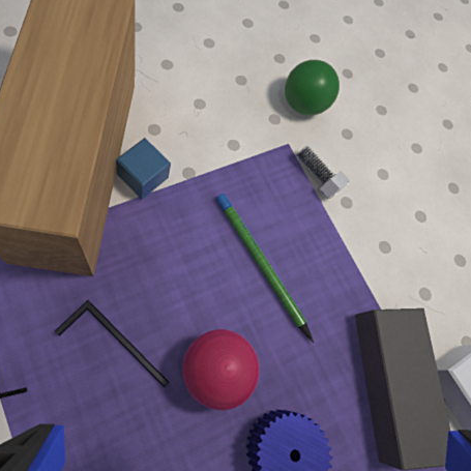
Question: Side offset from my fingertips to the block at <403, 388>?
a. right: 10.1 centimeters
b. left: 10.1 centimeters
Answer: a.

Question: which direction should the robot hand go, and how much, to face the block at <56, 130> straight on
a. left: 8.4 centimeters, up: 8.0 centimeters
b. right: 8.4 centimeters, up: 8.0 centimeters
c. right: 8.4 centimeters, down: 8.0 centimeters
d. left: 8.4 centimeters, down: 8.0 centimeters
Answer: a.

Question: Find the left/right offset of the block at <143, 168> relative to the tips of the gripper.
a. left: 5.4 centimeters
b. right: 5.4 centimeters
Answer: a.

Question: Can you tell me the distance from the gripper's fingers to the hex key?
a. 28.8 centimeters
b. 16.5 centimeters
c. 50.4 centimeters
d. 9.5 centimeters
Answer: b.

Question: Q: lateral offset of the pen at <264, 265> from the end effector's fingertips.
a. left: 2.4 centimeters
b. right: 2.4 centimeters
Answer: b.

